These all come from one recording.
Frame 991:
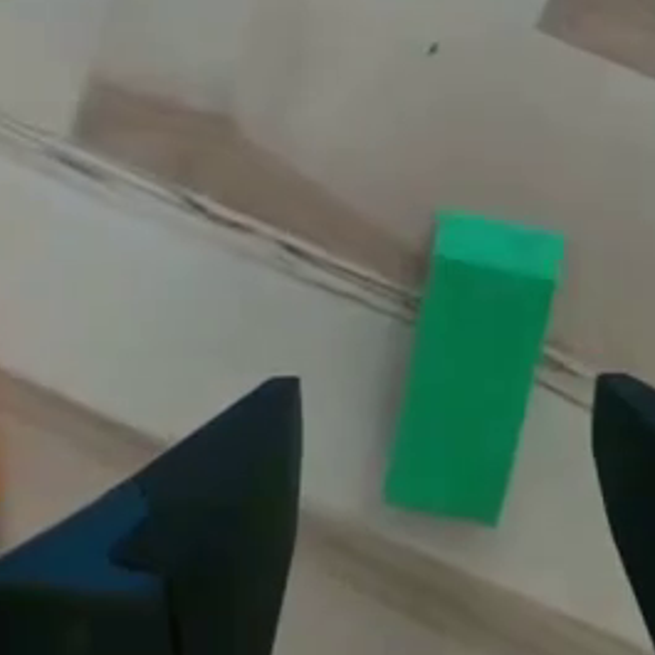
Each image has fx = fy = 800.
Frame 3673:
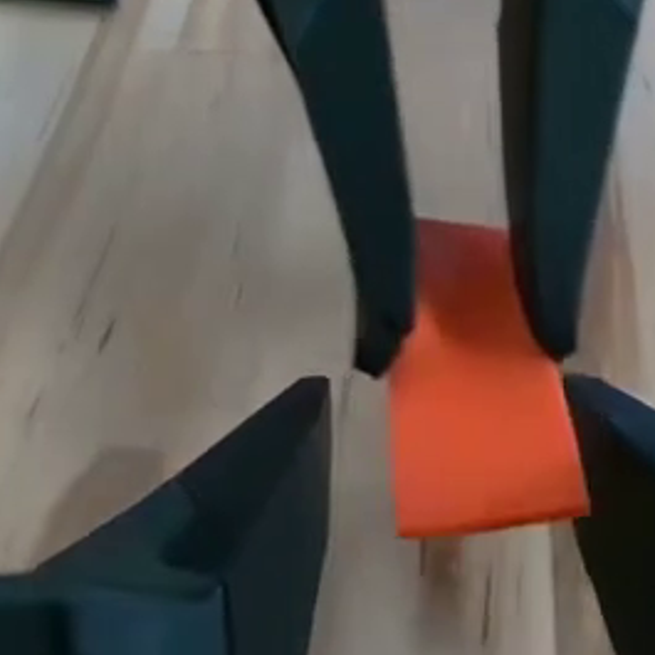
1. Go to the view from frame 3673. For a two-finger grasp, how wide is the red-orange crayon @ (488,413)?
About 0.02 m.
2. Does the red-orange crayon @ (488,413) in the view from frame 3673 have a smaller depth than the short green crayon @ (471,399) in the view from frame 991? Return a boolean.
True
